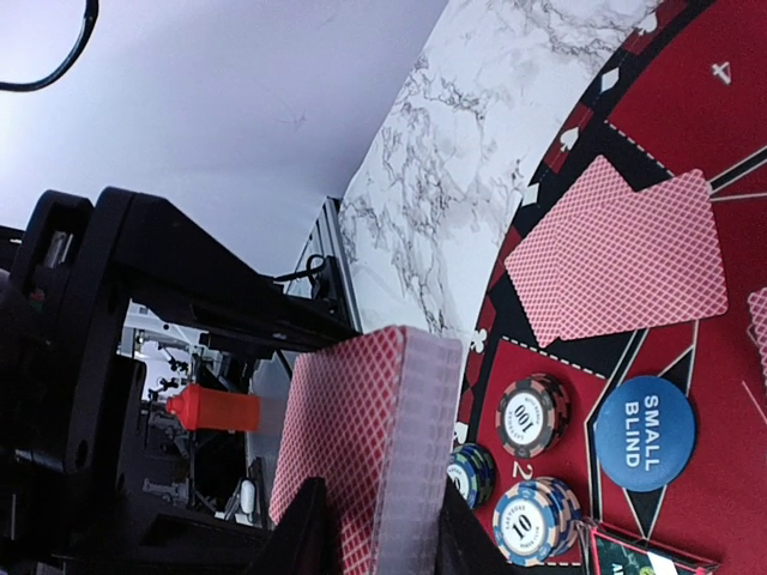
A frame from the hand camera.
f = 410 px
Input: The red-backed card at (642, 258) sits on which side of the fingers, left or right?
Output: Looks like right.
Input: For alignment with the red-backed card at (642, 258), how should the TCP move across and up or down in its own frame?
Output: You'd move 0.119 m right and 0.029 m up.
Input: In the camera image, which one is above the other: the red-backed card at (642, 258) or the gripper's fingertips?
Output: The red-backed card at (642, 258) appears above the gripper's fingertips in the camera image.
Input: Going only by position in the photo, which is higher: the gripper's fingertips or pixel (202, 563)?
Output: The gripper's fingertips are higher in the photo.
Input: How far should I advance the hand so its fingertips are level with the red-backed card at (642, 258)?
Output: The red-backed card at (642, 258): 0.084 m.
